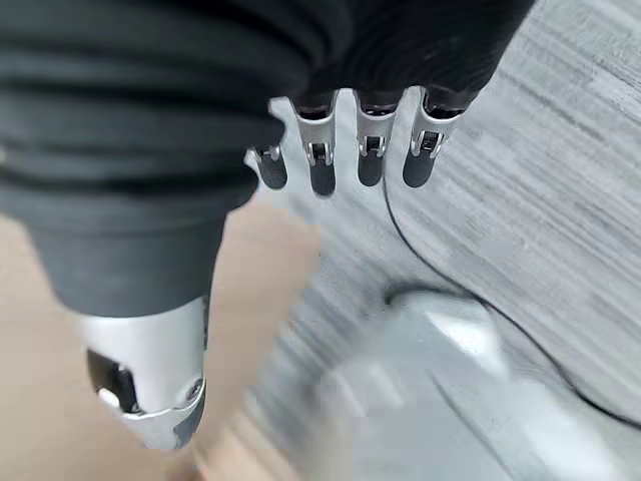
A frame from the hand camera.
Operator: distance camera the surface at (296, 276)
Measure in meters. Reply in plain English.
Robot: 0.656m, roughly.
Operator: Is the surface at (268, 160) further back in the scene than the surface at (184, 18)?
Robot: yes
Operator: How far is the surface at (268, 160) to the surface at (118, 357) in meters? Reply in plain English.
Robot: Around 0.118m, point to point.
Operator: Can you measure the surface at (184, 18) to the surface at (305, 200) in meters? Reply in plain English.
Robot: Around 0.621m.
Operator: What distance is the surface at (561, 213) from the camera at in meters? Reply in plain English.
Robot: The camera is 0.560m from the surface at (561, 213).
